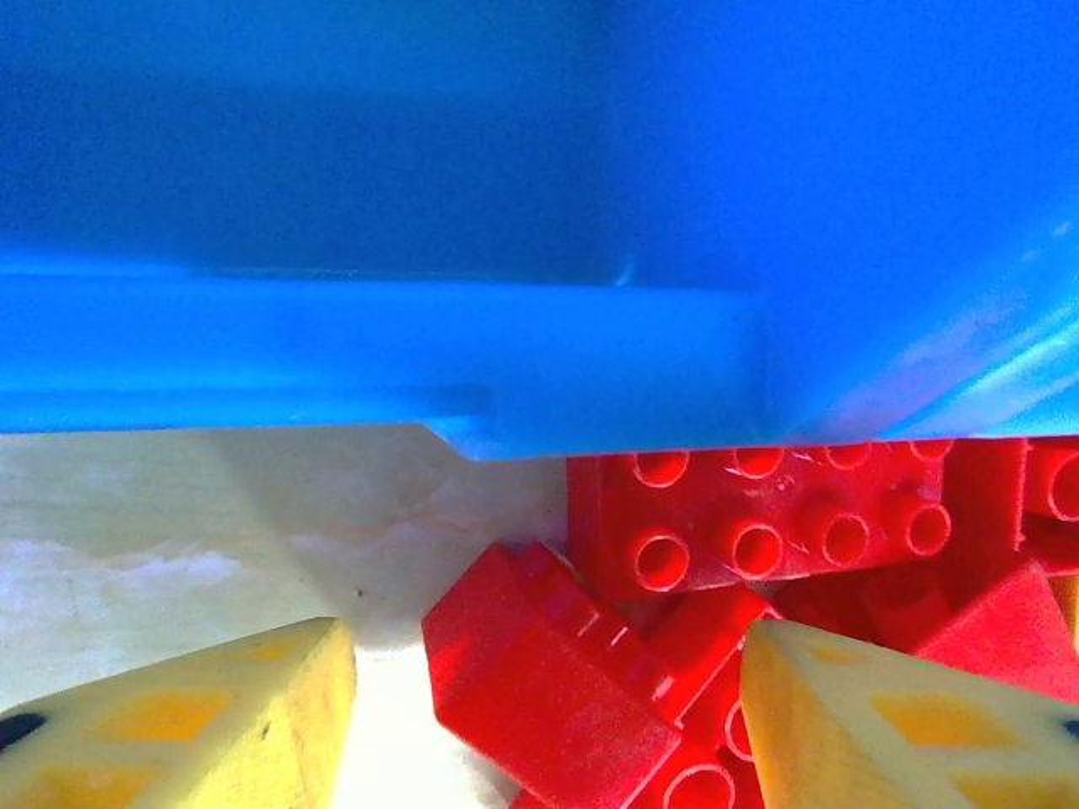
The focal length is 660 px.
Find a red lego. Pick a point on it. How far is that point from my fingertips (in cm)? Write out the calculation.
Where the fingertips would meet: at (547, 611), depth ≈ 9.5 cm
Red lego: at (665, 521), depth ≈ 10.1 cm
Forward = object depth − fingertip depth = 10.1 − 9.5 = 0.6 cm
Right of the fingertips ≈ 1.8 cm
Down from the fingertips ≈ -1.2 cm
Distance = √(forward² + right² + down²) = √(0.6² + 1.8² + (-1.2)²) = 2.2 cm
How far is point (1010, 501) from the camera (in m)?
0.12
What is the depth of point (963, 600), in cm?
10.7
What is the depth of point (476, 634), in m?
0.10
